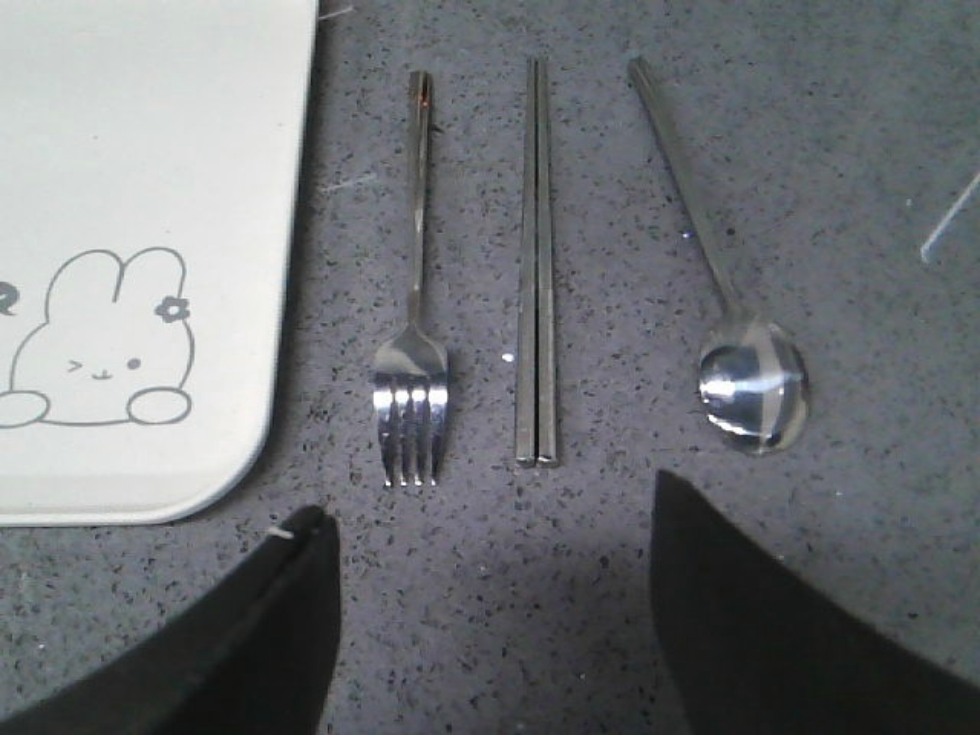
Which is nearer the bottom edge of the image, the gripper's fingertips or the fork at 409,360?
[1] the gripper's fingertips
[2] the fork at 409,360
[1]
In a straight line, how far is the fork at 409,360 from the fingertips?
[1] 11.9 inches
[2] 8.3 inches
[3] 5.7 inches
[3]
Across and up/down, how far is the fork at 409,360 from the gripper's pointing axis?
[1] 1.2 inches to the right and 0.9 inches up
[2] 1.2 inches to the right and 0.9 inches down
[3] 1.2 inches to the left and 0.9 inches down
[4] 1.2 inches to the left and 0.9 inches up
[3]
